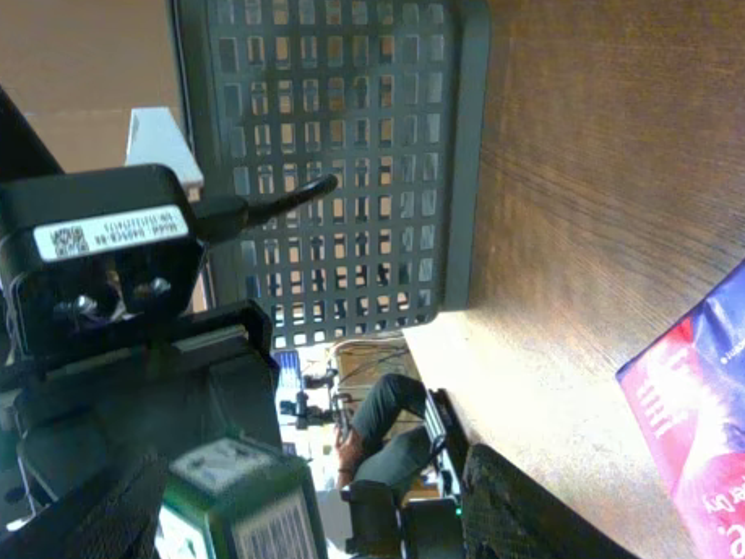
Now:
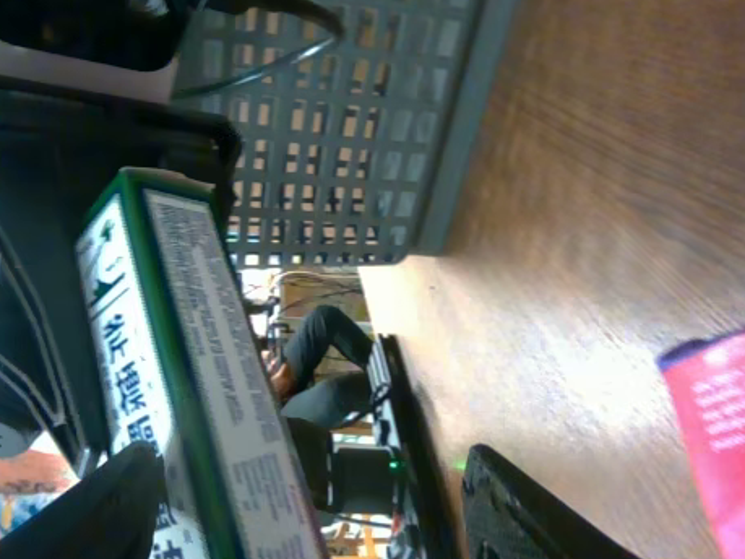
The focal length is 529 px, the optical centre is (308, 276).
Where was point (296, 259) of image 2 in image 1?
[338, 332]
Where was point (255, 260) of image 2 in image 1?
[303, 339]
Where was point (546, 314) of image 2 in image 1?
[558, 349]
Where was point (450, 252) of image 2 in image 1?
[474, 304]
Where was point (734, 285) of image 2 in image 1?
[681, 303]
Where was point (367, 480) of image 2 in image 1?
[435, 528]
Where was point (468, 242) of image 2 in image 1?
[487, 293]
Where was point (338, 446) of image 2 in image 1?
[406, 500]
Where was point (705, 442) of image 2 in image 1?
[651, 433]
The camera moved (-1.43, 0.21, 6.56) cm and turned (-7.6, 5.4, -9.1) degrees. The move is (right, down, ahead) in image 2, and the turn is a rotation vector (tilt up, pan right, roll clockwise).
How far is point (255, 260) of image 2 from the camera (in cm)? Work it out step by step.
In image 1: (303, 339)
Lens distortion: small
Corrected for the turn = (303, 339) rotated by (7.6, -5.4, 9.1) degrees = (249, 263)
Disparity in x = 249 - 255 = -6 px, too small to triangulate
Estimated depth ~ 51.1 cm
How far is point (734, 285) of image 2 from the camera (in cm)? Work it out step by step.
In image 1: (681, 303)
Lens distortion: small
Corrected for the turn = (681, 303) rotated by (7.6, -5.4, 9.1) degrees = (607, 285)
Disparity in x = 607 - 734 = -127 px
Pixels from centre = 607 - 308 = 299 px
Depth = (focal length * move right - pixels from centre * move ahead) / disparity = (529 * (-1.43) - 299 * 6.56) / (-127) = (-756.47 - 1961.44) / (-127) = -2717.91 / (-127) = 21.4 cm
